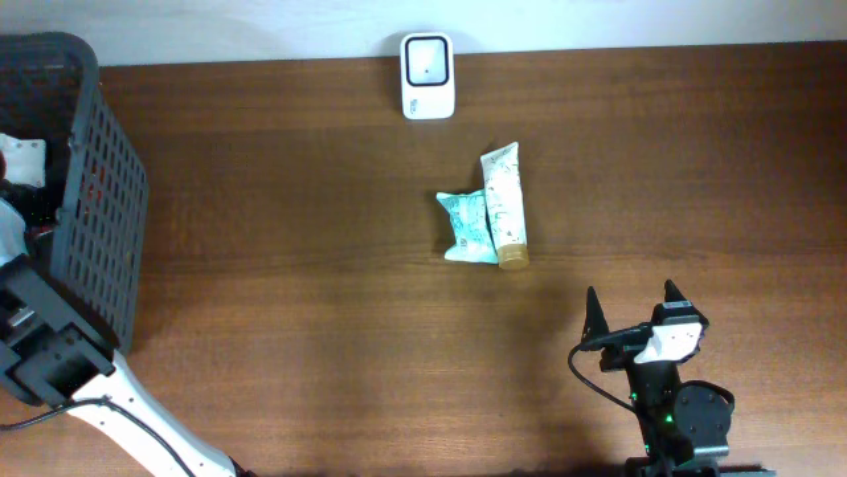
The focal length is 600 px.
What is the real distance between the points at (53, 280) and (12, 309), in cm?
5.3
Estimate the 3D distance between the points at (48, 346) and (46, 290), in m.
0.06
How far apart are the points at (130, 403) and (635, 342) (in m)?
0.55
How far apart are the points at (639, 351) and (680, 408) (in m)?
0.10
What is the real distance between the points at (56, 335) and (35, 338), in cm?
2.2
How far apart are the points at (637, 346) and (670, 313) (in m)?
0.10
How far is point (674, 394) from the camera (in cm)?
60.7
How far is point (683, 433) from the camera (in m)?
0.60
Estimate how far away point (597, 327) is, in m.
0.71
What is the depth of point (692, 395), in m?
0.60
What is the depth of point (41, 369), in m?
0.57
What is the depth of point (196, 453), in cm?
65.4
